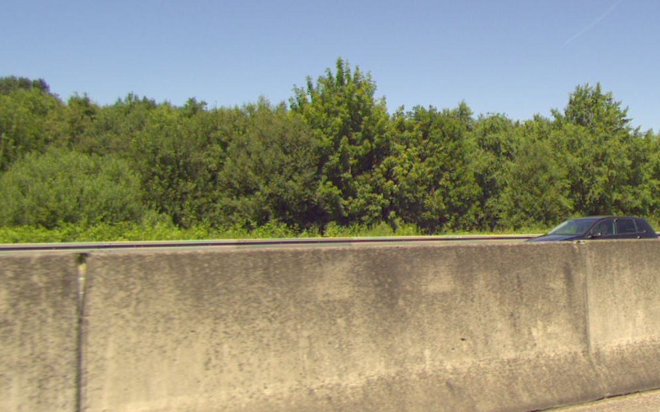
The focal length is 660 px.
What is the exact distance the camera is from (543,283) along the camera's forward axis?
15.7ft

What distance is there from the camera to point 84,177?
29.9m

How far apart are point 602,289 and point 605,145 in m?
51.6

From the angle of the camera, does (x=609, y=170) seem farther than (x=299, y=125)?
Yes

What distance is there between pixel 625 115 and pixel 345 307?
58943 mm

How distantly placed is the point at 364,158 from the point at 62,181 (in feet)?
61.4

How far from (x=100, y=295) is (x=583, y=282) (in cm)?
342

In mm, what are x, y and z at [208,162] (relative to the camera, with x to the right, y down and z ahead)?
(-7560, -2654, 43416)

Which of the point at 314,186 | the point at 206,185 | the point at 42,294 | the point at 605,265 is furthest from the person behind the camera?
the point at 206,185

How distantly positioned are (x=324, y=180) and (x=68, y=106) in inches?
1391

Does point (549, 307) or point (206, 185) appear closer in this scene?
point (549, 307)

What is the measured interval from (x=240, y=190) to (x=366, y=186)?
24.3 feet

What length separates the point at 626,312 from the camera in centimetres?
510

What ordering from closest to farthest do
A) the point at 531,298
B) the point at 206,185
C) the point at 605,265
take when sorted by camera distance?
the point at 531,298 < the point at 605,265 < the point at 206,185

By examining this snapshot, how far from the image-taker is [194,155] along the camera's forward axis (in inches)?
1550

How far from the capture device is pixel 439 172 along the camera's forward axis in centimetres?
4254

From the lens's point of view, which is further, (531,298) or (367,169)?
(367,169)

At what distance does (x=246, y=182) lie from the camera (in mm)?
41319

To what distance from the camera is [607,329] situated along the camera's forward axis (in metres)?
4.98

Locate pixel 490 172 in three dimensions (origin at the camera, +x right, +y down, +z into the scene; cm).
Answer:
(1436, -284, 5730)

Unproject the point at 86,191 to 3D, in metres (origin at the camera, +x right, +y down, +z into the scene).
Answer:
(-9.54, -0.59, 28.19)

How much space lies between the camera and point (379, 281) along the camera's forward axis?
4334 mm

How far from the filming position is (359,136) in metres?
41.2
